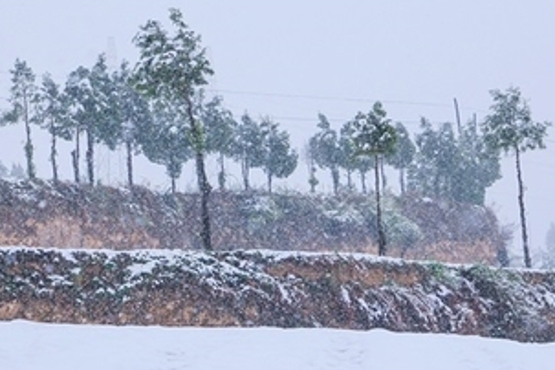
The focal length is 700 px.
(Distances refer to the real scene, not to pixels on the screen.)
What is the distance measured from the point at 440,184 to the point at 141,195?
36.6 m

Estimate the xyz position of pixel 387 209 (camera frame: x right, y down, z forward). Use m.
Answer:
(10.39, 2.40, 64.70)

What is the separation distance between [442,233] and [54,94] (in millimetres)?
38157

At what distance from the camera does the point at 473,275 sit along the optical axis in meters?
35.5

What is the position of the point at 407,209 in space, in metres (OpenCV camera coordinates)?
(12.96, 2.53, 68.20)

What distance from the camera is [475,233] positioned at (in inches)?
2845

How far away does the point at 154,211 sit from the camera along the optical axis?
178ft

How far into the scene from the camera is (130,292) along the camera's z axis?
28.1 metres

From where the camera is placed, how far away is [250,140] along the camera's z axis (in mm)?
72392

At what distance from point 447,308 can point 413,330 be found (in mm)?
2577

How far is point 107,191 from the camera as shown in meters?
52.5

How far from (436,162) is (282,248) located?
27168mm

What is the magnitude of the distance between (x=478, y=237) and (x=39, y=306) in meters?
54.8

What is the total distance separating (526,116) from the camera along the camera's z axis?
4855 cm

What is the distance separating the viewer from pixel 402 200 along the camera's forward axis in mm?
68984

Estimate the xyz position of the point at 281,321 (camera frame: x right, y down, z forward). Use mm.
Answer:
(221, 5884, 29702)

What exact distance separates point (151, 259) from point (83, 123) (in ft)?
101

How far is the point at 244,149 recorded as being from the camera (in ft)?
238
